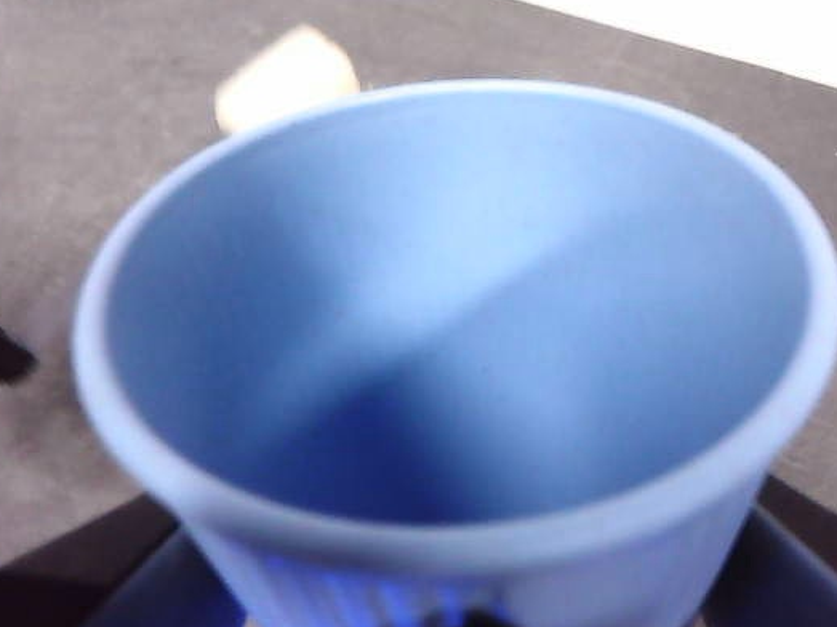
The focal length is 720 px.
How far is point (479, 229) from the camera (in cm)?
11.8
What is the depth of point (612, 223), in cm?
10.8
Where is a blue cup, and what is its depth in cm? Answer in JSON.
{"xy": [460, 359], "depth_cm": 12.9}
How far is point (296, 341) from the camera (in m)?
0.11
